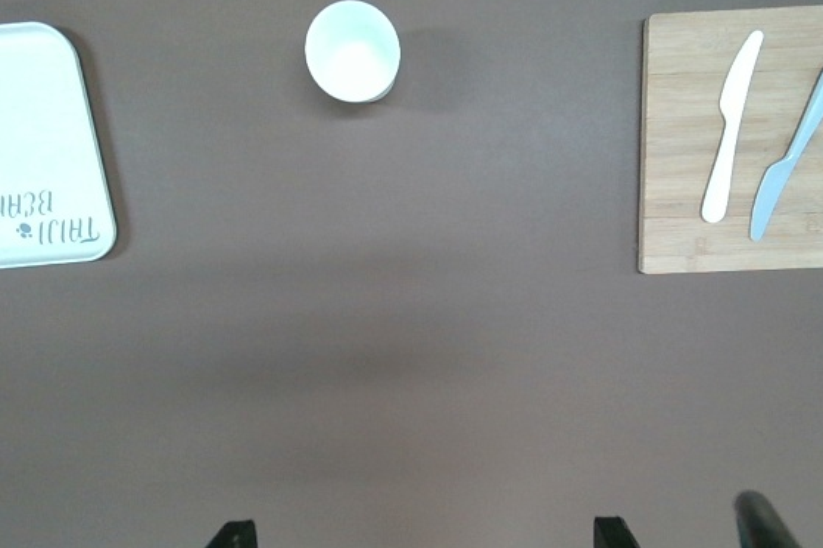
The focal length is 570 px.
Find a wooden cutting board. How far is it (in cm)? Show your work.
Pixel: (682, 184)
Edges: (783, 8), (783, 268)
Apparent size = 268 − 8 = 260 px
True size ≈ 23.9 cm
Depth = focal length × true size ÷ apparent size = 570 × 23.9 ÷ 260 = 52.4 cm
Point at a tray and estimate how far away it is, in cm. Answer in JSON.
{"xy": [40, 96], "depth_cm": 53.8}
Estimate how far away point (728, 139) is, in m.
0.535
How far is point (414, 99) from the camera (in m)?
0.541
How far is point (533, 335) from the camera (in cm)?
59.1
